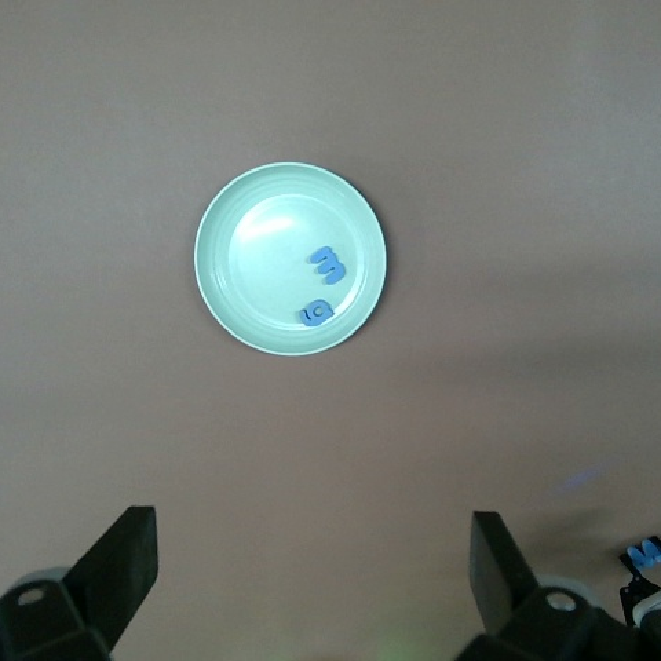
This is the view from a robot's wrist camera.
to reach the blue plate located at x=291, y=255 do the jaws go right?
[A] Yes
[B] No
[B] No

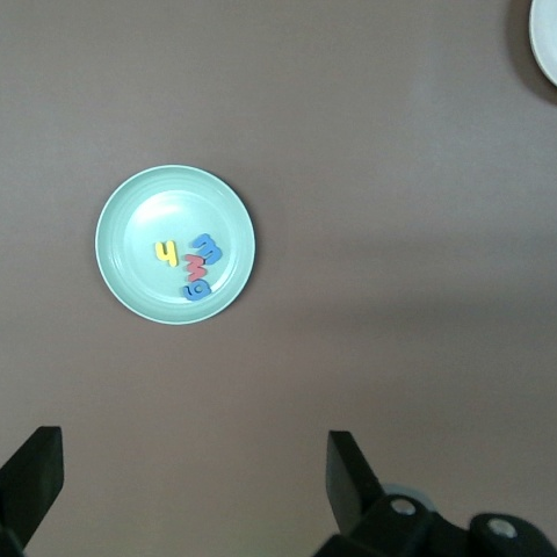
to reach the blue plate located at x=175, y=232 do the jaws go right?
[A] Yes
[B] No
[B] No

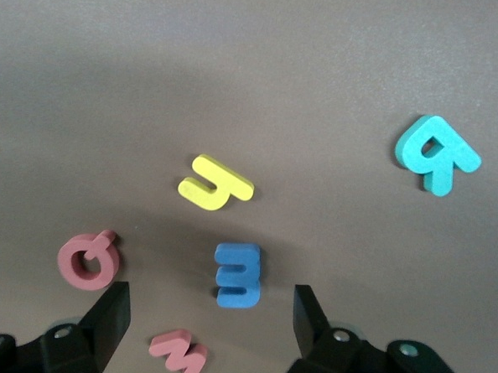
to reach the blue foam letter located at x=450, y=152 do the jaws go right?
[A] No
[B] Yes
[B] Yes

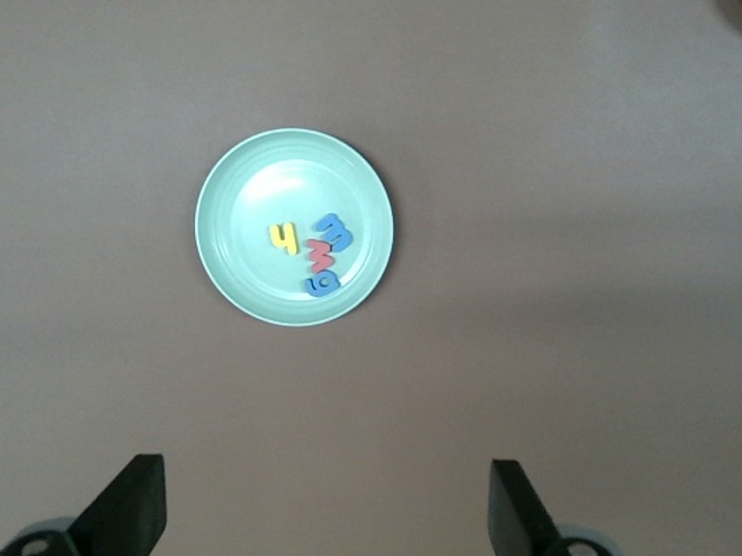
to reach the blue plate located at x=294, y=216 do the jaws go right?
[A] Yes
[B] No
[B] No

